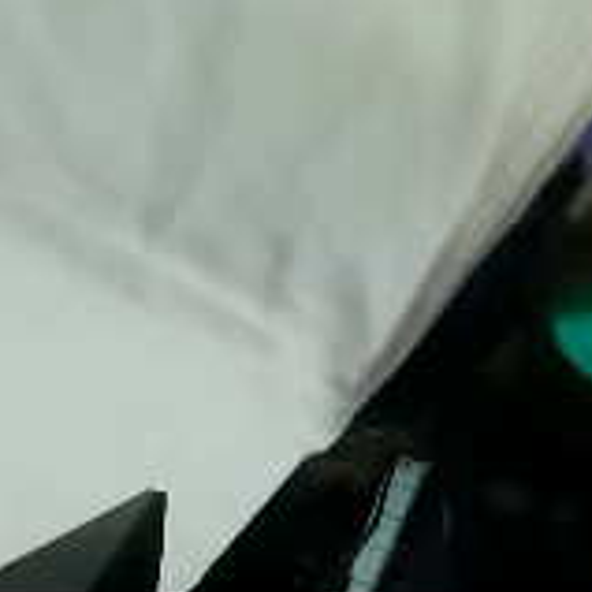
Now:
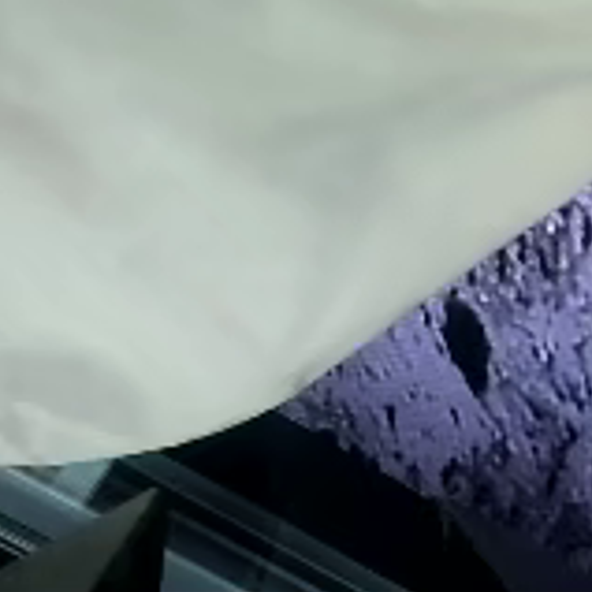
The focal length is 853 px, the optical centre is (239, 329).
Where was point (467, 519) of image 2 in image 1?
on the gripper
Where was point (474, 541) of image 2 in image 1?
on the gripper
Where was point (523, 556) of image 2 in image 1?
on the gripper
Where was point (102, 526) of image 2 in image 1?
on the gripper
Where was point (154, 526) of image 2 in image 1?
on the gripper
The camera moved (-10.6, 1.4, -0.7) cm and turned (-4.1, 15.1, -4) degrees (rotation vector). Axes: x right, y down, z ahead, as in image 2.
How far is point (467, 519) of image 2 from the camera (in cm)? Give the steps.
Same point in image 1: it moves with the camera, so can't triangulate
Estimated depth ≈ 15.1 cm
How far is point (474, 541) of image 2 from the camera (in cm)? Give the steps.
Same point in image 1: it moves with the camera, so can't triangulate
Estimated depth ≈ 14.1 cm
